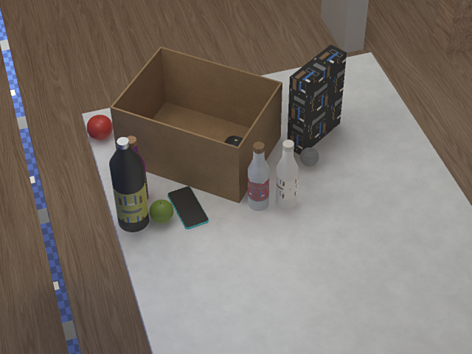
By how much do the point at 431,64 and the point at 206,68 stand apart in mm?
1846

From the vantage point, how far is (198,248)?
8.420 feet

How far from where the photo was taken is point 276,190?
2642 mm

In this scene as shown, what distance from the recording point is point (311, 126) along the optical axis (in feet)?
9.06

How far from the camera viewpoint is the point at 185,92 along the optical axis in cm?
290.9

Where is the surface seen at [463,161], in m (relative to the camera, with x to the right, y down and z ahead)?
(0.948, -0.066, 3.907)

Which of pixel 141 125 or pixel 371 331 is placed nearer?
pixel 371 331

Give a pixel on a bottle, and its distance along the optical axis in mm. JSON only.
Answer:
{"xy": [287, 178], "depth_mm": 2570}

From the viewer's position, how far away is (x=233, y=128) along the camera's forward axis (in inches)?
113.79

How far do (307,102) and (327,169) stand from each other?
230 millimetres

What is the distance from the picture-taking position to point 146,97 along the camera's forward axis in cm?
283.3

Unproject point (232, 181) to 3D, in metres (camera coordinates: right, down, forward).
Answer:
(-0.009, 0.013, 2.627)

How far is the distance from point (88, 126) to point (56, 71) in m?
1.59

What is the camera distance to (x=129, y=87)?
270.4 centimetres

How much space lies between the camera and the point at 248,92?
109.81 inches

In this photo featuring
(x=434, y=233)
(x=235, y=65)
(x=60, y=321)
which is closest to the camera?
(x=434, y=233)

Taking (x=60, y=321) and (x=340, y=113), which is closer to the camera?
(x=340, y=113)

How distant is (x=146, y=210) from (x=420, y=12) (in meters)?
2.50
